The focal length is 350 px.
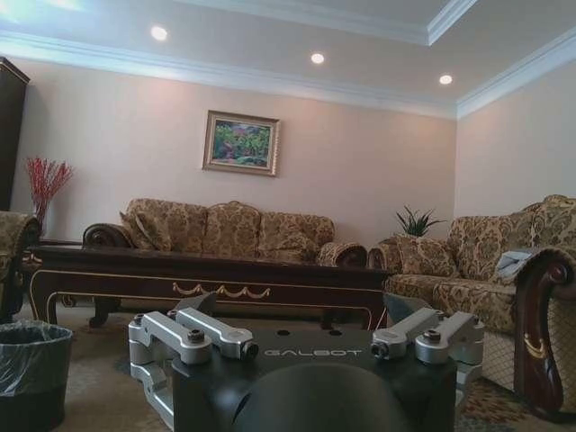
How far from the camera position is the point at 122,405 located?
1220 millimetres

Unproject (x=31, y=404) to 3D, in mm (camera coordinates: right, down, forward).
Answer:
(-710, 526, 988)

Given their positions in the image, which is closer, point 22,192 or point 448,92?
point 22,192

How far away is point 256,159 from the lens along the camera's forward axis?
3906 millimetres

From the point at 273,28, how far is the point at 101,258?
2587mm

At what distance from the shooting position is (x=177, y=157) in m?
3.77

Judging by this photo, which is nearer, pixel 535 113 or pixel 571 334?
pixel 571 334

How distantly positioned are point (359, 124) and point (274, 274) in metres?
2.94

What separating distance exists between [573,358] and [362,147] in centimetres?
312.0

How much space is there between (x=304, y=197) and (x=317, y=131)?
2.564 ft

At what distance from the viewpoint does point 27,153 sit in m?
3.50

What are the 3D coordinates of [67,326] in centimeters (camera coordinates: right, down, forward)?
(-134.4, 66.9, 217.2)

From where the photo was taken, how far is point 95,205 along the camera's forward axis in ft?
11.77

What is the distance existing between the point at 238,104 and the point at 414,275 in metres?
2.66

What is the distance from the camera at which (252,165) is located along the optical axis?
3894mm

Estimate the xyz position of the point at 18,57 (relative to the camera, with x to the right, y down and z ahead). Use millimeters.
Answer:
(-2713, -1660, 3578)

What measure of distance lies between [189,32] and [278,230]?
6.839 feet

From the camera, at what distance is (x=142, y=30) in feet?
10.97

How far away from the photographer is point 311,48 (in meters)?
3.43

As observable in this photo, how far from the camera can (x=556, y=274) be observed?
132.8 centimetres

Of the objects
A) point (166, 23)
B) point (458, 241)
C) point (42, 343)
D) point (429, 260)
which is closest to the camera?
point (42, 343)

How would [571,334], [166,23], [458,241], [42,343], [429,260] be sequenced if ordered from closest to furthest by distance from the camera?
[42,343] → [571,334] → [429,260] → [458,241] → [166,23]

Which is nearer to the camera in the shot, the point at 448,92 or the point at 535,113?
the point at 535,113
